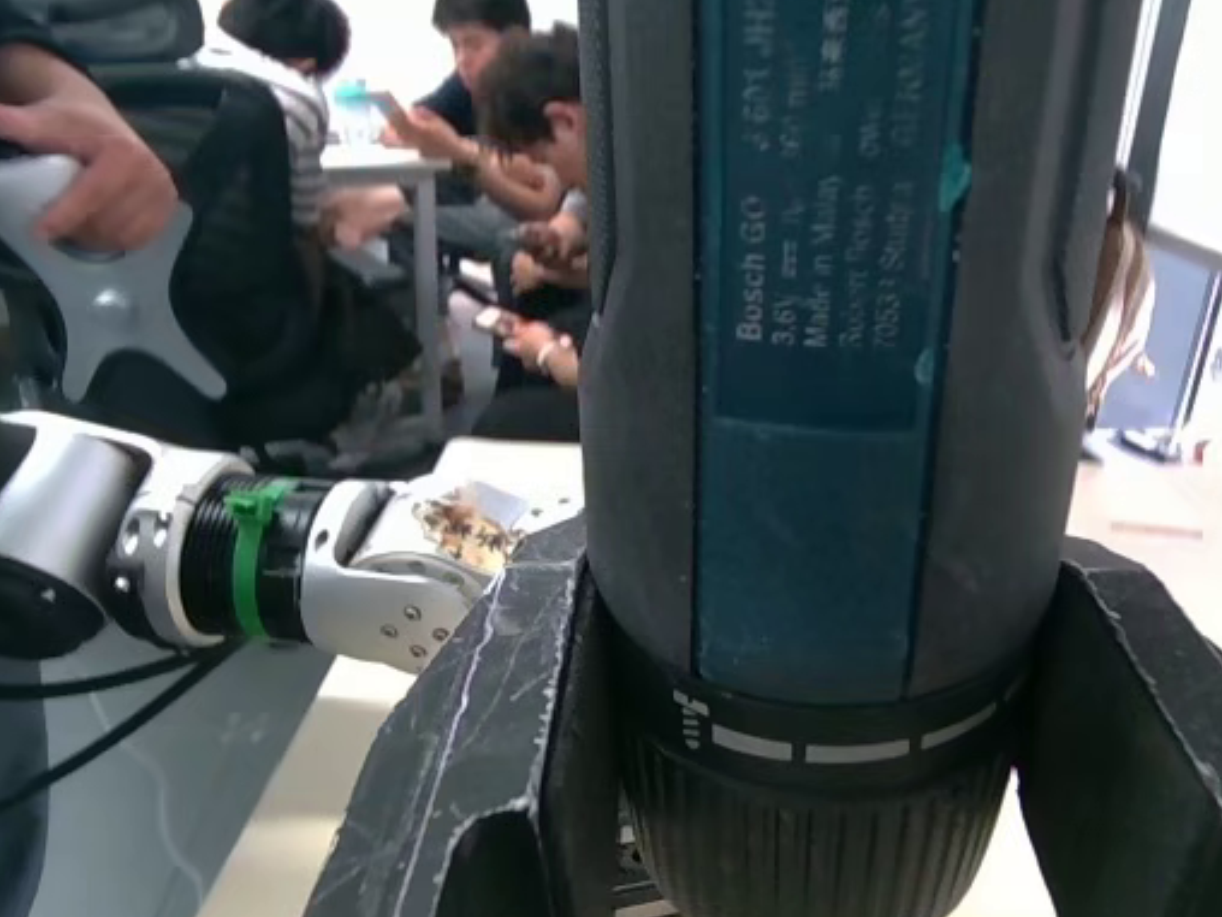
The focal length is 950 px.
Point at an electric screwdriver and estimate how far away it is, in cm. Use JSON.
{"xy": [855, 71], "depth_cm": 5.5}
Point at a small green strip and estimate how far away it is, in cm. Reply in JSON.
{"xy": [251, 509], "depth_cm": 29.8}
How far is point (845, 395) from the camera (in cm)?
6.1
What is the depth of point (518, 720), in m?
0.060
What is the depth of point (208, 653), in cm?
32.1
